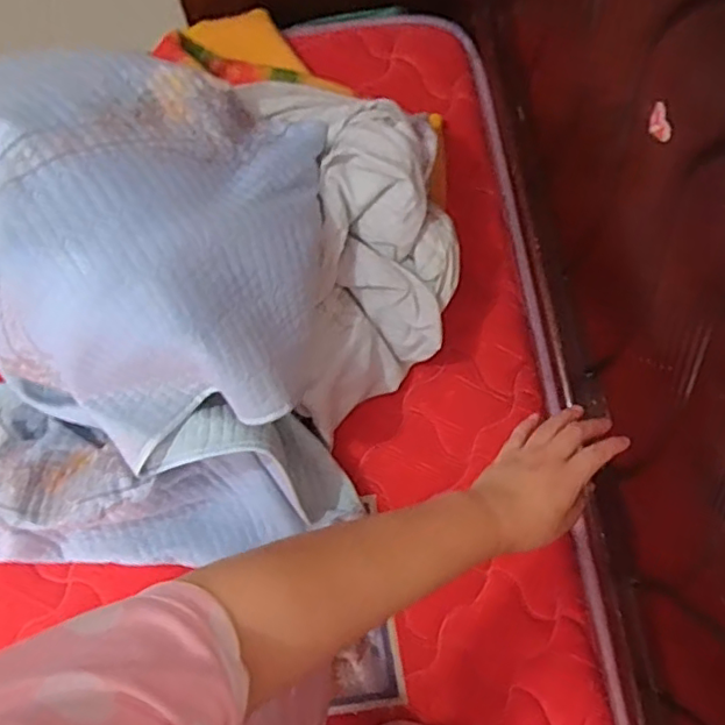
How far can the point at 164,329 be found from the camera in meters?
0.654

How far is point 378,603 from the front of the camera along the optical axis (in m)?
0.424

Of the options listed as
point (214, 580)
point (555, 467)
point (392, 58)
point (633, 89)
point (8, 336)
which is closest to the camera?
point (214, 580)

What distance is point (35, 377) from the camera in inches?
31.47

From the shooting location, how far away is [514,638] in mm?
852

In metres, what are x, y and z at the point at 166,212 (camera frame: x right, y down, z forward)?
(-0.190, -0.145, 0.666)

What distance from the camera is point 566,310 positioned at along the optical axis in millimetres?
829

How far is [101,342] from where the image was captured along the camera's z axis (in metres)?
0.663

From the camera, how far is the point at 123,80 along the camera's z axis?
771 mm

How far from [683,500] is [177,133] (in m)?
0.652

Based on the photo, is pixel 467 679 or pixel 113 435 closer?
pixel 113 435

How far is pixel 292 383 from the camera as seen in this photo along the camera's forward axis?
709 millimetres

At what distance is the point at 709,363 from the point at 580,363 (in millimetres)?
231

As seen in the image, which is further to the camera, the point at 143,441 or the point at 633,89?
the point at 143,441

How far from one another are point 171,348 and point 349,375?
0.818 ft

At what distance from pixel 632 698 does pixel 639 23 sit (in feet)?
2.366

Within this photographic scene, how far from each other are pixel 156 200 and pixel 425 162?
33.5 cm

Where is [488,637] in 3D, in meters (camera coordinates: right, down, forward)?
(0.163, 0.358, 0.856)

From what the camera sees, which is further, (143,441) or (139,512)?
(139,512)

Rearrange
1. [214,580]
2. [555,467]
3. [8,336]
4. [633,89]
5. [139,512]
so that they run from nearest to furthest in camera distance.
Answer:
[214,580]
[555,467]
[633,89]
[8,336]
[139,512]

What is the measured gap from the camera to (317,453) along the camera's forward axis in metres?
0.855

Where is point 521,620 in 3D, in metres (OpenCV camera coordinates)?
(0.206, 0.334, 0.851)

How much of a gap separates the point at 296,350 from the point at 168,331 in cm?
14.2
